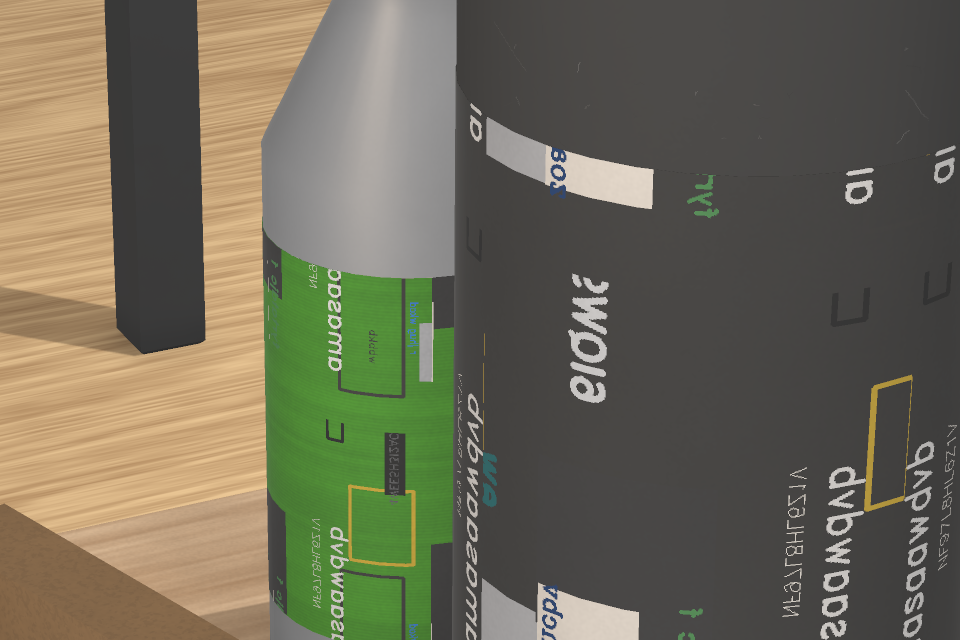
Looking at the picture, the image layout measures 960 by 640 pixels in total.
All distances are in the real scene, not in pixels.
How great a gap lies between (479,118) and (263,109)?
289.7cm

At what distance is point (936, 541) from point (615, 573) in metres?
0.05

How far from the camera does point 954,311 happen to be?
1.771 ft

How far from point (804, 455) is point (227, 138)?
111.73 inches

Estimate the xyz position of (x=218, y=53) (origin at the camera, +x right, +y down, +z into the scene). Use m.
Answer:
(-0.268, -0.273, 3.566)

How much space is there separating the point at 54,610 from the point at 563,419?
10.5 centimetres

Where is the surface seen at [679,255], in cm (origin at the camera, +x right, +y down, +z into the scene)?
(3.0, -1.0, 52.0)

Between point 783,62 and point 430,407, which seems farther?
point 430,407

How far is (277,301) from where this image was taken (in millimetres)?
651

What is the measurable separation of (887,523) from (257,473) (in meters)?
2.17

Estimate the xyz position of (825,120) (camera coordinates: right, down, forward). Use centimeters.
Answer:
(5.1, -2.9, 51.1)

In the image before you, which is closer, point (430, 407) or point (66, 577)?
point (66, 577)

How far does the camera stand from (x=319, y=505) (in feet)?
2.16

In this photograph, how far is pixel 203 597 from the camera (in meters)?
0.71

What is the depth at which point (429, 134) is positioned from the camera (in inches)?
24.70

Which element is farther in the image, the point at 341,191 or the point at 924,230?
the point at 341,191

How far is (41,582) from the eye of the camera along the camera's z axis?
0.47 meters

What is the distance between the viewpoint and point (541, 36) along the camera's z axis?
20.40 inches

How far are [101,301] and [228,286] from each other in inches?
4.43

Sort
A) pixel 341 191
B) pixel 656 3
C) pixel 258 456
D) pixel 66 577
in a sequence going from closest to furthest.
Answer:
pixel 66 577 < pixel 656 3 < pixel 341 191 < pixel 258 456

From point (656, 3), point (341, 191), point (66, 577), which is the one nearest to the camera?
point (66, 577)

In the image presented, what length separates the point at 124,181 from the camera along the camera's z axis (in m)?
2.85

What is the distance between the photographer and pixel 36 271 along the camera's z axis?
3.06 metres
